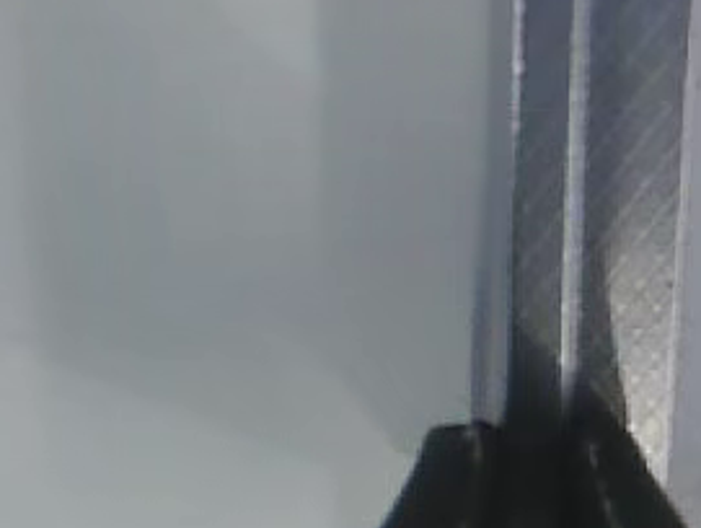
Query: Of the surface at (653, 102) and the surface at (81, 415), which lies nearer to the camera?
Result: the surface at (653, 102)
Query: Depth estimate for the surface at (521, 407), please. Use centimeters.
Result: 12 cm
Query: How far away does the surface at (583, 508) sit from the point where this was shot? Use centimeters.
Result: 10 cm
Query: The surface at (172, 283): more than 5 cm from the lens or not? Yes or no?
Result: yes
Query: Can you tell how far the surface at (671, 350) is from the camera? Use centimeters.
Result: 12 cm
Query: What is the true 3D distance from the surface at (671, 350) to the surface at (298, 68)? Use centimeters.
Result: 5 cm
Query: What's the depth to the surface at (298, 68)? Use centimeters.
Result: 12 cm
Query: For the log: distance between the surface at (521, 407) and the surface at (583, 508)? Use centimeters.
Result: 3 cm
